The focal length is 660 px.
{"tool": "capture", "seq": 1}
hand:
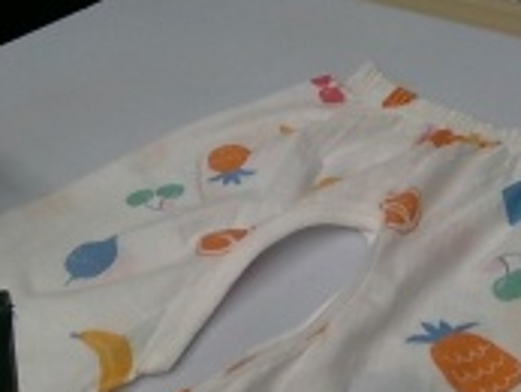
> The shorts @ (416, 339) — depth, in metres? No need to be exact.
The shorts @ (416, 339) have a depth from the camera of 0.24 metres.
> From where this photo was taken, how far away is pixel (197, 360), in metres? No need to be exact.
From the lens, pixel (197, 360) is about 0.26 metres away.
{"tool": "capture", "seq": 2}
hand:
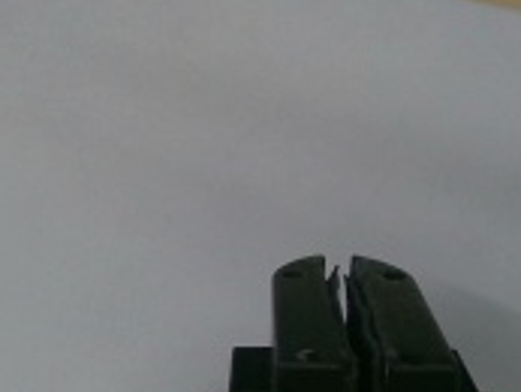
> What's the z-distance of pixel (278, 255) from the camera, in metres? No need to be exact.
Pixel (278, 255) has a depth from the camera of 0.15 metres.
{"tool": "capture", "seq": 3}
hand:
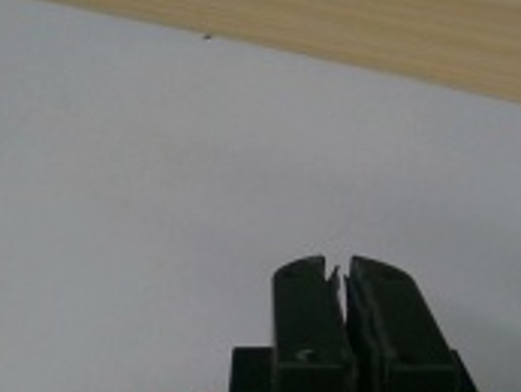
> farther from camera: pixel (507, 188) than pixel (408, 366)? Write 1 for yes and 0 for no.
1
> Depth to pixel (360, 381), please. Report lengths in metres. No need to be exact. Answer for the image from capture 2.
The image puts pixel (360, 381) at a depth of 0.08 metres.
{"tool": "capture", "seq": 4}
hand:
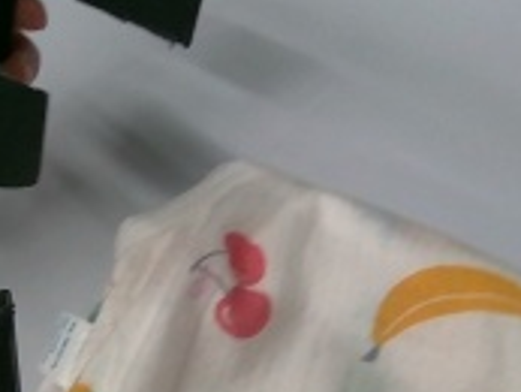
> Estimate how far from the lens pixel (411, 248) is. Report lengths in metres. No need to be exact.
Judging by eye, pixel (411, 248) is 0.17 metres from the camera.
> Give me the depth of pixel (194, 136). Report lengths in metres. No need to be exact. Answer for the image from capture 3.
Judging by eye, pixel (194, 136) is 0.24 metres from the camera.
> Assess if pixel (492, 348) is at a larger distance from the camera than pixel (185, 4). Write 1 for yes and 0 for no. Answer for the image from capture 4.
0
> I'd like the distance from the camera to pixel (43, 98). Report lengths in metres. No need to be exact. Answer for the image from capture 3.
The distance from the camera to pixel (43, 98) is 0.27 metres.
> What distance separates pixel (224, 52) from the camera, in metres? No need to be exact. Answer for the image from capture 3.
Relative to the camera, pixel (224, 52) sits at a depth of 0.26 metres.
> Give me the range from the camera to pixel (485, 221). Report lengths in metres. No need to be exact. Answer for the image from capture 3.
The distance from the camera to pixel (485, 221) is 0.18 metres.
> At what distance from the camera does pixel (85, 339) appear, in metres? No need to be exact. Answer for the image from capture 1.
Pixel (85, 339) has a depth from the camera of 0.27 metres.
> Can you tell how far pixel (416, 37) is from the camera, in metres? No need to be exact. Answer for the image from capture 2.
Looking through the camera, pixel (416, 37) is about 0.18 metres away.
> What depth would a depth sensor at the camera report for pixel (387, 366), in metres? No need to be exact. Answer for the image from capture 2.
The image puts pixel (387, 366) at a depth of 0.07 metres.
